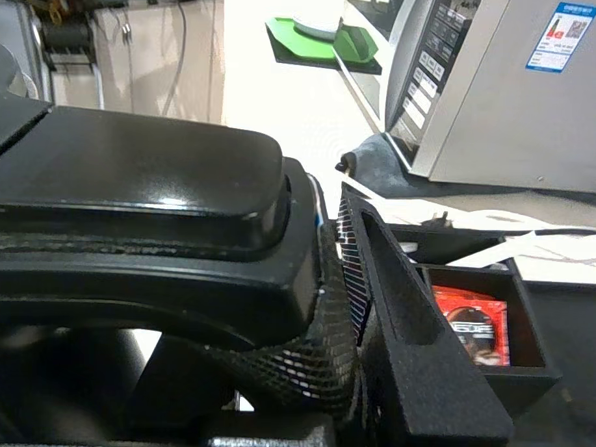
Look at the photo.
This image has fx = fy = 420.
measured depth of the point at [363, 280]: 9.2 centimeters
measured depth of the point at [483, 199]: 58.3 centimeters
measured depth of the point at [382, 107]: 61.8 centimeters
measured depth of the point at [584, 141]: 55.6 centimeters
